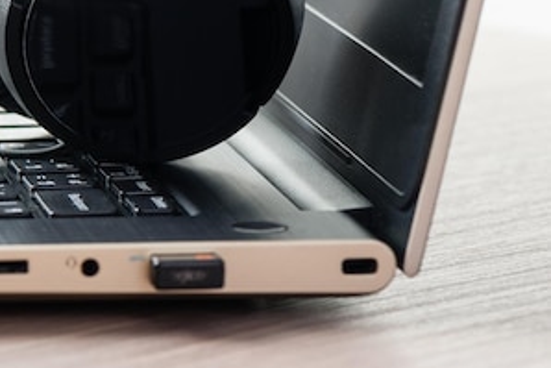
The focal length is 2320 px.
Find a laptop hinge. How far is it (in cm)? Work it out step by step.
Position in the image: (298, 171)
Edges: (241, 132), (368, 219)
Apparent size = sqrt((368 - 241)^2 + (219 - 132)^2) = 154 px
Real size ≈ 3.6 cm
Depth = focal length * real size / apparent size = 2320 * 3.6 / 154 = 54.2 cm
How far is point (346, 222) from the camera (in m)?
0.505
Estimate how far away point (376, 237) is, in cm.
50.3
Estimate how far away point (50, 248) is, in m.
0.483
